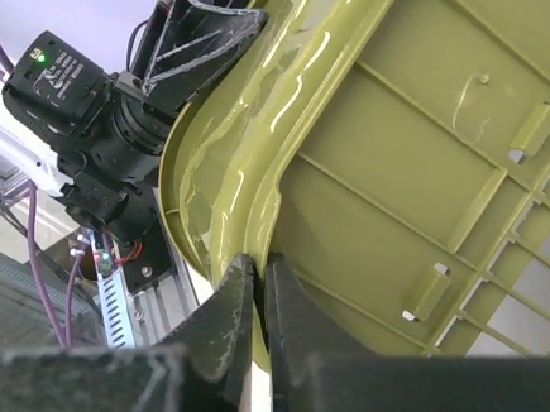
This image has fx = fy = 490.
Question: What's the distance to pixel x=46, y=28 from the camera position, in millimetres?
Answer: Roughly 746mm from the viewpoint.

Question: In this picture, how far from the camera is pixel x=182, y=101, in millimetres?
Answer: I'd estimate 270mm.

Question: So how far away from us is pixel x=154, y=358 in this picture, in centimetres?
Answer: Depth: 3.4cm.

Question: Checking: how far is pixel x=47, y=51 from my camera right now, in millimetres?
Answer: Around 327mm.

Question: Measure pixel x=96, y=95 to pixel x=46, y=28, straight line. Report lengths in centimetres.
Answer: roughly 50.3cm

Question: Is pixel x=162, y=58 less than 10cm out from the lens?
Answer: nope

